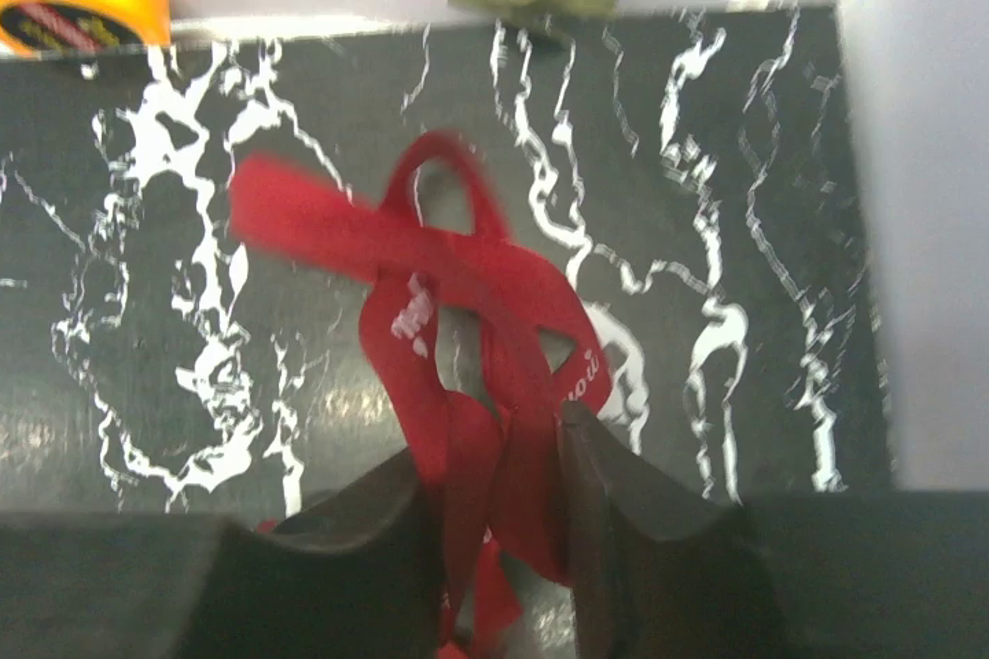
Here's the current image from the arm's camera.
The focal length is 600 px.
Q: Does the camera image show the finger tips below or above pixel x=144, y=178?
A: Below.
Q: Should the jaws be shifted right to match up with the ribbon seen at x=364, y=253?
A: no
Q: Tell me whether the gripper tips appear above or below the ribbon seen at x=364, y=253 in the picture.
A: Below.
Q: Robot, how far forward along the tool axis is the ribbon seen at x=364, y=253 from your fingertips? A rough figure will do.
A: Roughly 7 cm.
